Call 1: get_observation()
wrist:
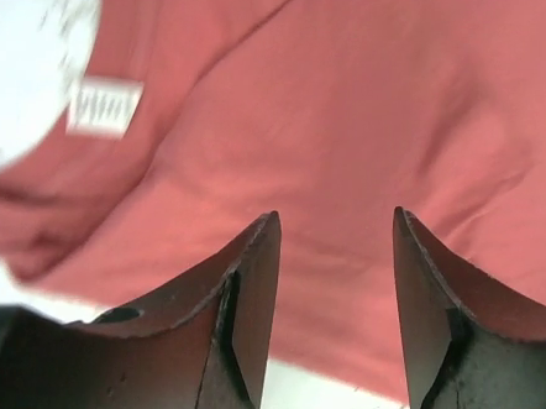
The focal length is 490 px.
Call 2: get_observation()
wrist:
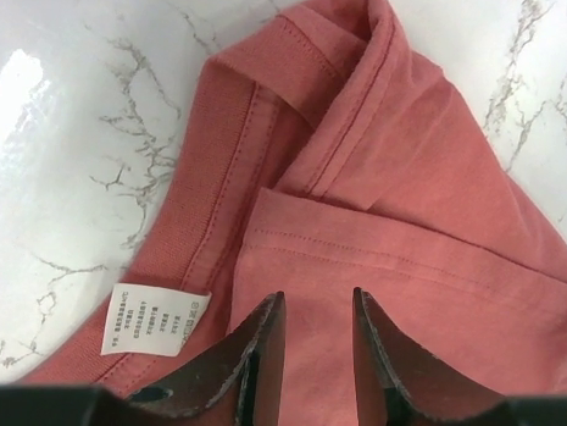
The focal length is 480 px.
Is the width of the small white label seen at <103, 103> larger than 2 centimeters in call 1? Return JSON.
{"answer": true}
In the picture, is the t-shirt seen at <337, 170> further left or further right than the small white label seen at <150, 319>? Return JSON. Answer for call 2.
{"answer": "right"}
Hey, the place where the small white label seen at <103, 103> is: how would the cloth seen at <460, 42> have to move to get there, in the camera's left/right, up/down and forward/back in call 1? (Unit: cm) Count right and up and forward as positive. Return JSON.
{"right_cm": -20.4, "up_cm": -4.3, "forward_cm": -4.3}
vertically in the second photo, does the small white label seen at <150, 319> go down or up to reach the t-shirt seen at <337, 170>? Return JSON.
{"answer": "up"}
